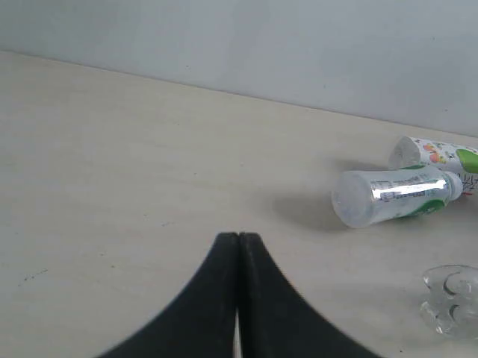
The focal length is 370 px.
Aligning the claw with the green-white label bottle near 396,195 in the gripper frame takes 171 millimeters to the right and 103 millimeters down.
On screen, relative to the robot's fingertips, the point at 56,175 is higher.
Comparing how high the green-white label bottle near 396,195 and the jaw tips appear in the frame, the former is higher.
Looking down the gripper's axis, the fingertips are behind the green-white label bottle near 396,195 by 264 millimeters.
